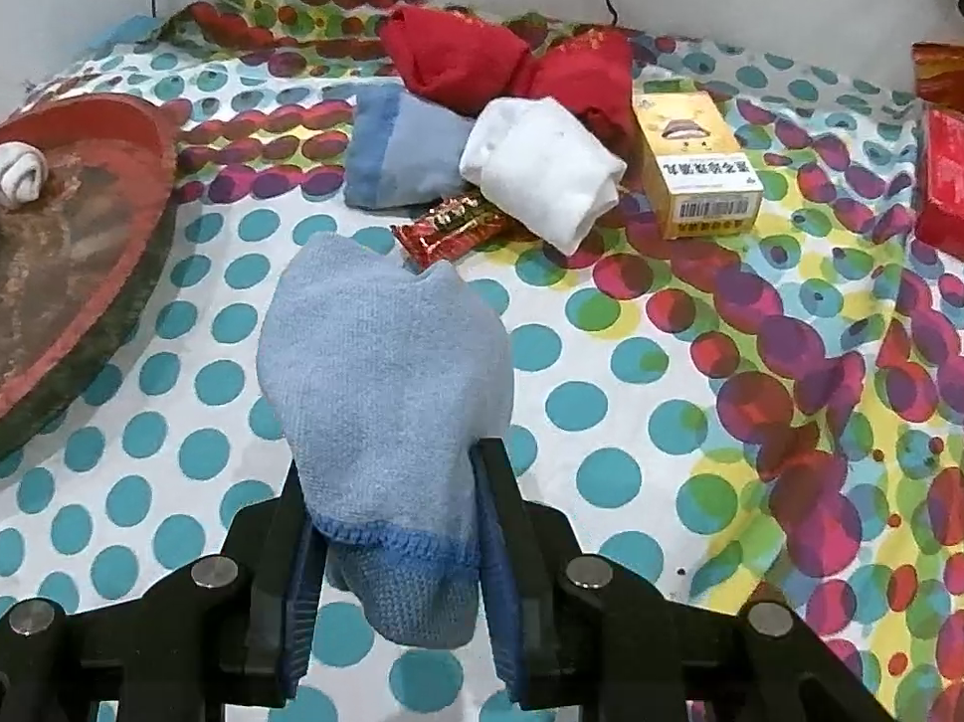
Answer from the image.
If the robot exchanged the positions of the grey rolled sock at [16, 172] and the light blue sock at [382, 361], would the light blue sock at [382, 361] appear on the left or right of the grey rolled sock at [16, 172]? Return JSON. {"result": "left"}
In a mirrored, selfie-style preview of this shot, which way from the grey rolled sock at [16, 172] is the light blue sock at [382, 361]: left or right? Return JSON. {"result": "left"}
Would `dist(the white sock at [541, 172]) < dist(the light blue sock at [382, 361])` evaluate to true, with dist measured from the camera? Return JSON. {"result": "no"}
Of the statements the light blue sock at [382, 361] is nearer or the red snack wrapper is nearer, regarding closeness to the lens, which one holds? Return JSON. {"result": "the light blue sock is nearer"}
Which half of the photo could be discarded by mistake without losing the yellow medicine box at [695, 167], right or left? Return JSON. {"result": "left"}
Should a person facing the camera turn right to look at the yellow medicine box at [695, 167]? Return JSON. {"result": "no"}
